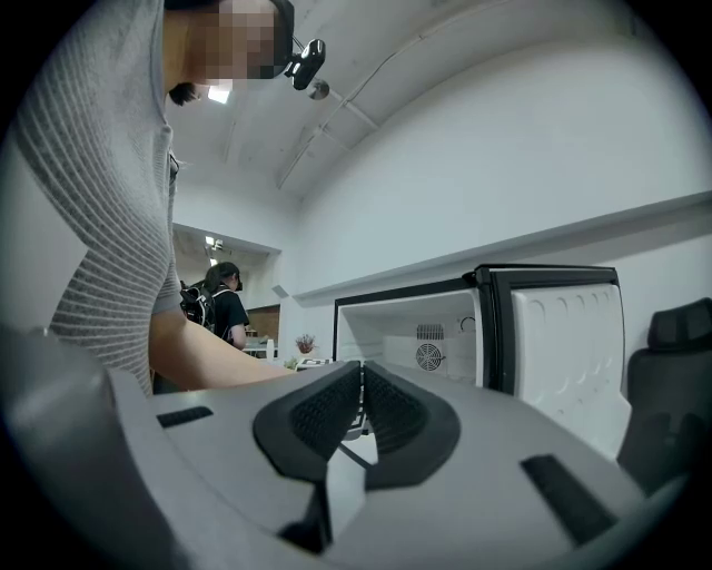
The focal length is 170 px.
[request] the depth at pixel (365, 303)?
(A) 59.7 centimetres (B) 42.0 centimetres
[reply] (B) 42.0 centimetres
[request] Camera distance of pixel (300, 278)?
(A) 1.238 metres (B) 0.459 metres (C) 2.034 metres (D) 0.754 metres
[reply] (C) 2.034 metres
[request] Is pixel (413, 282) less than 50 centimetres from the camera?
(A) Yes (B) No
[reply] (B) No
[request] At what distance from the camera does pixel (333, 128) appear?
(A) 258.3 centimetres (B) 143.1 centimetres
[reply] (B) 143.1 centimetres
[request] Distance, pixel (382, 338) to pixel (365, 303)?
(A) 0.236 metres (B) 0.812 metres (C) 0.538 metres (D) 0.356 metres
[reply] (A) 0.236 metres
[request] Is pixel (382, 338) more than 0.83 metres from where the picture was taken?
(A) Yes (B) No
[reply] (B) No
